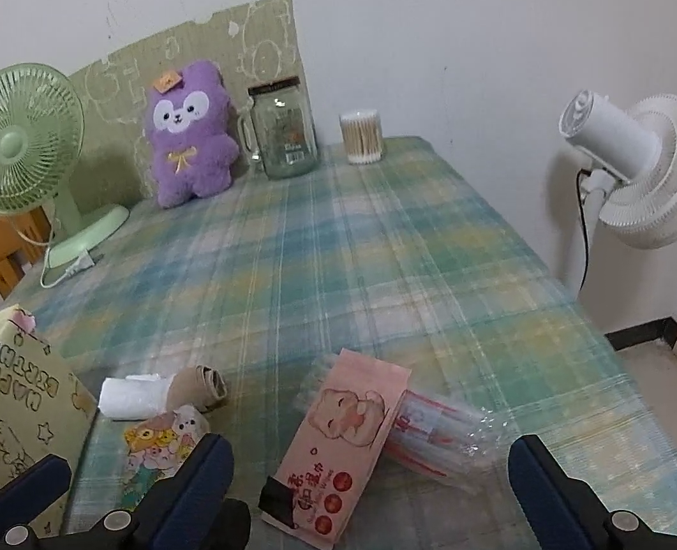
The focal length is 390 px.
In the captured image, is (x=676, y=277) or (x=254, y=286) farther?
(x=676, y=277)

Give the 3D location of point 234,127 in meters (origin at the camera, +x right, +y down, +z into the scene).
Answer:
(-0.167, -0.239, 0.584)

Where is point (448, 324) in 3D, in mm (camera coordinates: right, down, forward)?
(69, 30, 240)

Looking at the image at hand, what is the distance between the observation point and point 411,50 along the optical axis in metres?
0.56

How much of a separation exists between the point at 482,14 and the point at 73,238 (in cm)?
75.1

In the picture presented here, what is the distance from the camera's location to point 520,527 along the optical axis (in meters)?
0.13

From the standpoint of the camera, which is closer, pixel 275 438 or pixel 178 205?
pixel 275 438

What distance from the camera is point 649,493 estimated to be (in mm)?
117

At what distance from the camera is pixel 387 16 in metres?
0.53

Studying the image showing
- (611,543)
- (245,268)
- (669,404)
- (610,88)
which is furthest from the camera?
(669,404)

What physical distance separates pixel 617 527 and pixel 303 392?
7.18 inches

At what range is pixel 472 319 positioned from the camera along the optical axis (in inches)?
9.42

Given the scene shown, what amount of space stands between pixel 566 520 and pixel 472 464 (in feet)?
0.34

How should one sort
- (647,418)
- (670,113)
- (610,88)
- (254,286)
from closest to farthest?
(647,418)
(254,286)
(670,113)
(610,88)

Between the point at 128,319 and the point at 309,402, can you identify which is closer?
the point at 309,402

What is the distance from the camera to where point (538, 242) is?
2.533ft

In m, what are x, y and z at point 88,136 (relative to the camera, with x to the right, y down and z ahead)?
(-0.450, -0.265, 0.574)

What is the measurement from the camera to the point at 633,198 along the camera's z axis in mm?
482

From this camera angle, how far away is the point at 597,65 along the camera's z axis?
0.56 m

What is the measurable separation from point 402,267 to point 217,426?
180 mm

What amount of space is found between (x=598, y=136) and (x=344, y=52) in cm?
40.7

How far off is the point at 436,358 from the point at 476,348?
0.084 feet

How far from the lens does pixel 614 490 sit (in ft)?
0.41
